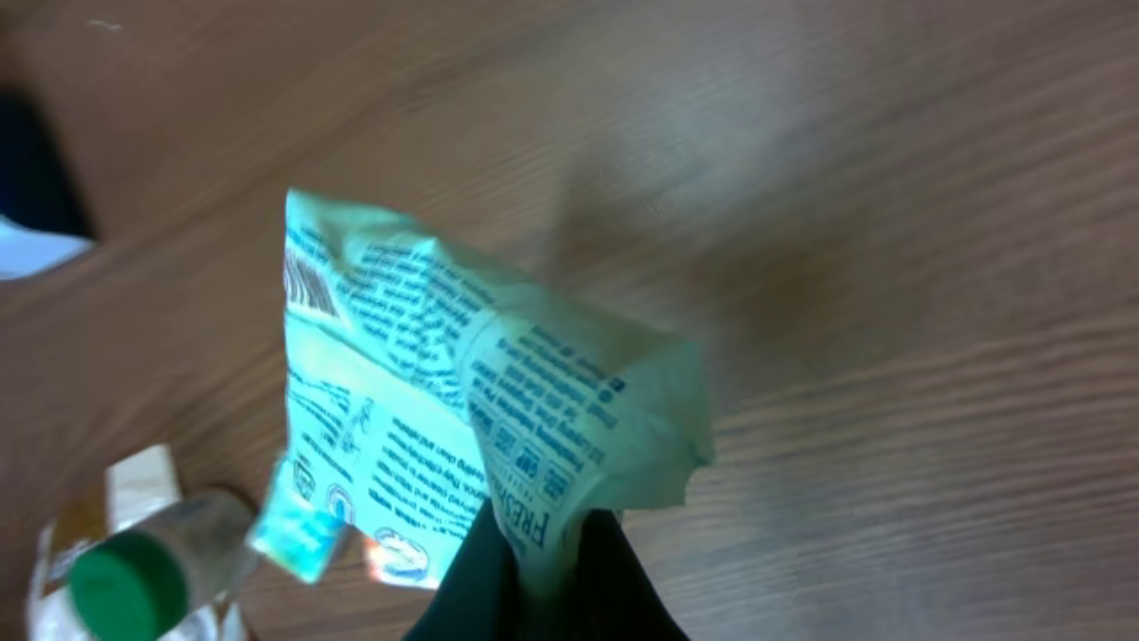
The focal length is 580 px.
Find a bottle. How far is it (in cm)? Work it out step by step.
Location: (171, 561)
Edge pixels: (141, 522), (193, 609)
Size in pixels = sqrt((193 - 141)**2 + (609 - 522)**2) = 101 px
Physical size ~ 6.0 cm
Depth = focal length * physical size / size in pixels = 580 * 6.0 / 101 = 34.5 cm
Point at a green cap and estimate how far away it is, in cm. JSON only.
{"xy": [125, 579], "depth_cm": 31.5}
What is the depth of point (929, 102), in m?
0.241
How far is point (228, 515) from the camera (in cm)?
37.3
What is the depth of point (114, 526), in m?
0.392
